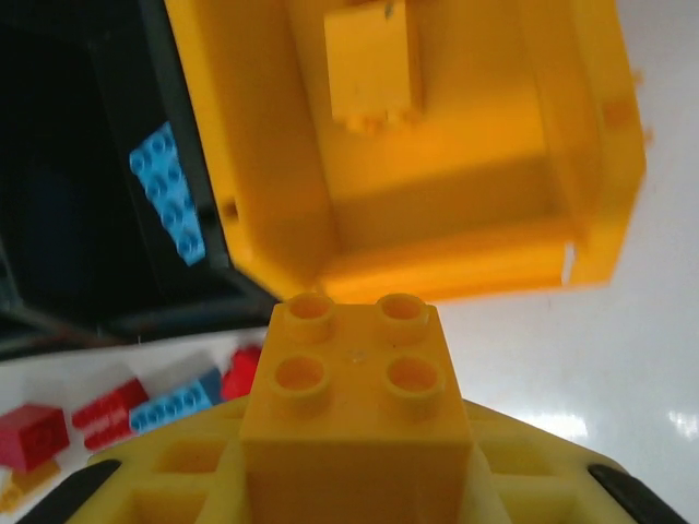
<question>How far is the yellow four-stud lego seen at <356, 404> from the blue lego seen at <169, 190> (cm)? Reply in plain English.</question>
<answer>Around 18.7 cm.</answer>
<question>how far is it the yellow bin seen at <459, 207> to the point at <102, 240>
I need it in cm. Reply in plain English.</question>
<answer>I get 18.5 cm.</answer>
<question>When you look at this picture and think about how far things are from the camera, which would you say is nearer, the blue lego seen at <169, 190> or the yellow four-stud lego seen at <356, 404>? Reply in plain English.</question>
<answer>The yellow four-stud lego.</answer>
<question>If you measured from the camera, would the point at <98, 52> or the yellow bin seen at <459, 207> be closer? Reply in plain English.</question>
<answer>Looks like the yellow bin seen at <459, 207>.</answer>
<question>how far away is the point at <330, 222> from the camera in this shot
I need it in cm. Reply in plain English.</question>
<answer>20.5 cm, roughly.</answer>
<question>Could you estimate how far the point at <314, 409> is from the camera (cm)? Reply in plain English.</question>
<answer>Approximately 6.1 cm.</answer>
